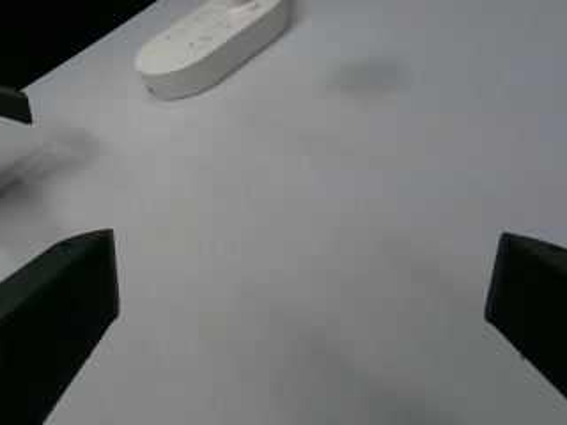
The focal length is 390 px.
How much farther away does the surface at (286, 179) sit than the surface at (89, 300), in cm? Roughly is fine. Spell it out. Nineteen centimetres
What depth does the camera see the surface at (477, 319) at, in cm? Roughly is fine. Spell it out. Eighteen centimetres
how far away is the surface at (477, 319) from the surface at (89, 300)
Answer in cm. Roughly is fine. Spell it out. Seventeen centimetres
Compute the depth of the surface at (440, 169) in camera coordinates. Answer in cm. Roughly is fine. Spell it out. Twenty-four centimetres
